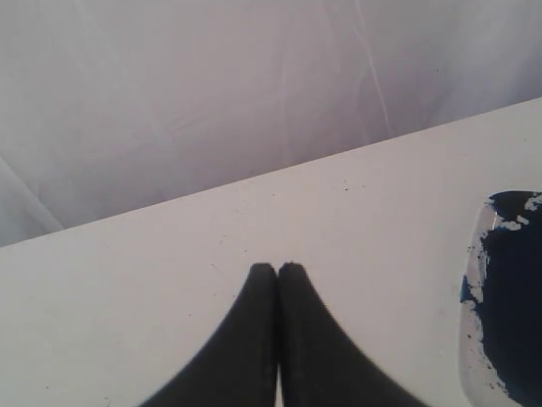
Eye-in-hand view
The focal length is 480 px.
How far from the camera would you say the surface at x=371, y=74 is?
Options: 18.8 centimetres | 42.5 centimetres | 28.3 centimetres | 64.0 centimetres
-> 64.0 centimetres
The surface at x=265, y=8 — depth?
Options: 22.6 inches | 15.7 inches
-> 22.6 inches
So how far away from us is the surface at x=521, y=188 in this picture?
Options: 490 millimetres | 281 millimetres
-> 490 millimetres
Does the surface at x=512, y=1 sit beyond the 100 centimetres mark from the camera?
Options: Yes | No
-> No
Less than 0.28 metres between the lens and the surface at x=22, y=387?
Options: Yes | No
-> No
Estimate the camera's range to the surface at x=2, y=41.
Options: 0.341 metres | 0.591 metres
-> 0.591 metres
